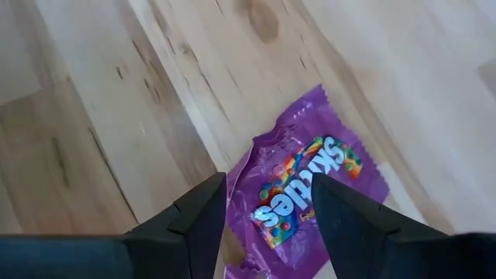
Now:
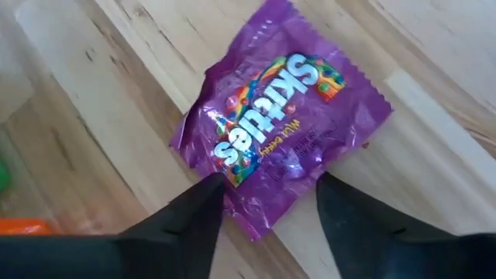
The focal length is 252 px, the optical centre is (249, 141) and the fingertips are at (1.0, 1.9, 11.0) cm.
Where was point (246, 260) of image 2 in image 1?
out of view
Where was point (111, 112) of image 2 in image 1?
[132, 133]
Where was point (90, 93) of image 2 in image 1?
[112, 109]
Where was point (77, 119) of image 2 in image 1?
[87, 130]
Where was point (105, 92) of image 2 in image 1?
[129, 113]
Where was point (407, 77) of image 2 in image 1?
[390, 168]
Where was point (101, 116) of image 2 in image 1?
[119, 136]
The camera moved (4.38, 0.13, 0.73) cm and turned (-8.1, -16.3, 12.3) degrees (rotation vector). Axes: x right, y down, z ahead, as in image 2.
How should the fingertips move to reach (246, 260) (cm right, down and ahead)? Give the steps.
Match in image 1: out of view, so can't triangulate
Depth ≈ 10.3 cm
Right of the camera = (x − centre x) × depth / focal length = (246 − 249) × 10.3 / 252 = -0.1 cm
Down from the camera = (y − centre y) × depth / focal length = (260 − 141) × 10.3 / 252 = 4.9 cm
Offset = (right, down, depth) − fingertips = (-0.1, 4.9, 10.3) − (1.0, 1.9, 11.0) = (-1.1, 3.0, -0.7) cm
Would the fingertips close on that exact spot? no
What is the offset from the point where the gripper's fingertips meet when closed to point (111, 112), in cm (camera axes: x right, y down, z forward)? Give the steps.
Match in image 1: (132, 133)
Lens distortion: small
Without the rotation = (132, 133) rotated by (8.1, 16.3, -12.3) degrees = (207, 115)
Parallax in x = 207 − 111 = 96 px
Pixels from centre = 207 − 249 = -42 px
Depth = (focal length × move right − pixels from centre × move ahead) / parallax = (252 × 4.38 − (-42) × 0.73) / 96 = (1103.76 − (-30.66)) / 96 = 1134.42 / 96 = 11.8 cm
Right of the camera = (x − centre x) × depth / focal length = (111 − 249) × 11.8 / 252 = -6.5 cm
Down from the camera = (y − centre y) × depth / focal length = (112 − 141) × 11.8 / 252 = -1.4 cm
Offset = (right, down, depth) − fingertips = (-6.5, -1.4, 11.8) − (1.0, 1.9, 11.0) = (-7.5, -3.3, 0.8) cm
Would the fingertips close on that exact spot? no
